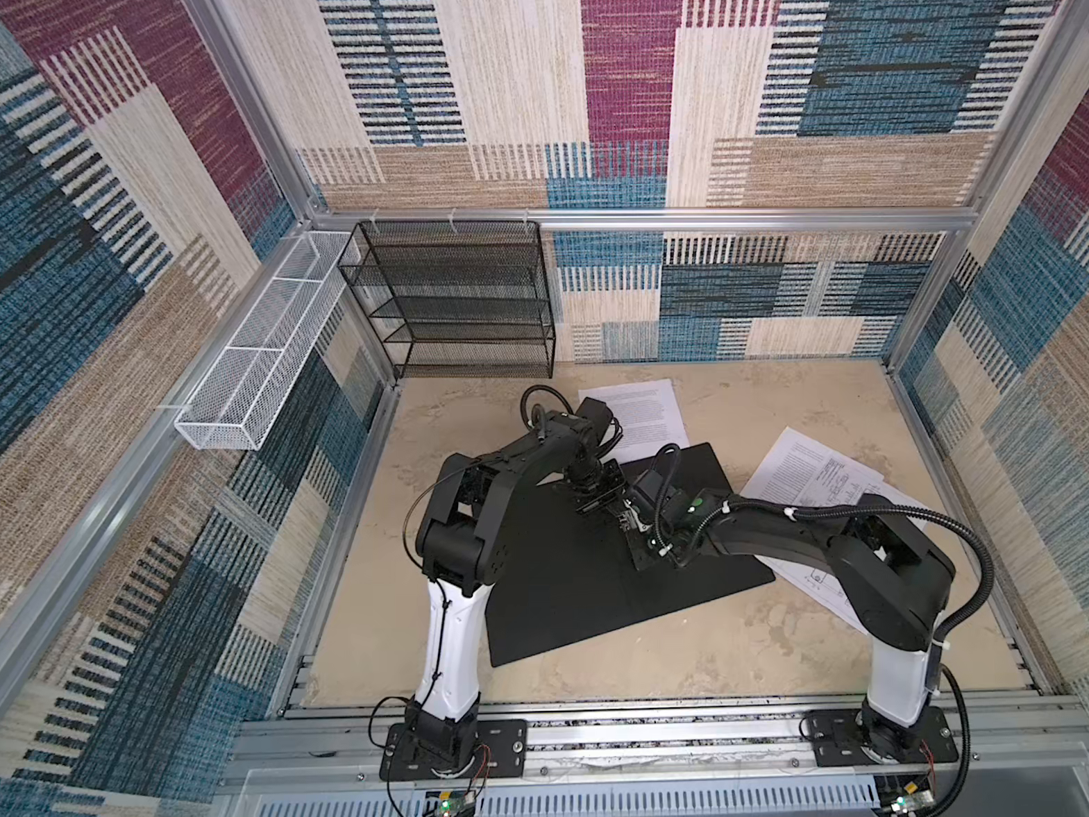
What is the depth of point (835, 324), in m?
1.200
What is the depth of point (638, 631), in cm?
86.1
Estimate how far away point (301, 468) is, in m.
0.933
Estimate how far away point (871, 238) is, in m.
1.032
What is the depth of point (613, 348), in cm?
124.2
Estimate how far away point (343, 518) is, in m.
1.045
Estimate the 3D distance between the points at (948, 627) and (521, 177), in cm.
89.5
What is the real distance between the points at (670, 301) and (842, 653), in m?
0.742
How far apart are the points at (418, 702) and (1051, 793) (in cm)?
85.3
